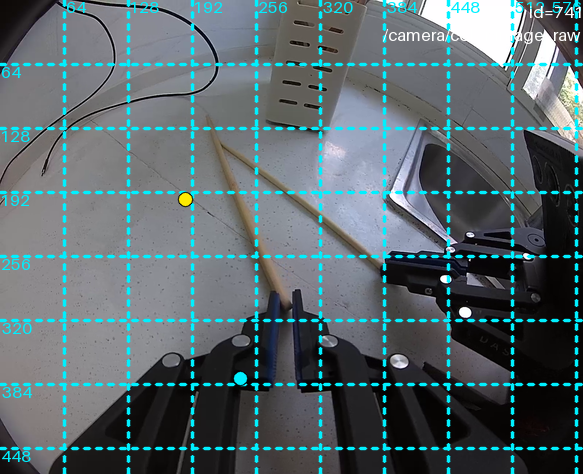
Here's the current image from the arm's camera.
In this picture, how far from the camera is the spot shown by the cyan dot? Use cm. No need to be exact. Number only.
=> 7
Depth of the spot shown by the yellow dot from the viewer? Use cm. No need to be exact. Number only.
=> 16
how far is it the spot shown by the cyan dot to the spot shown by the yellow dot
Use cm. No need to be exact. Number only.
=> 14
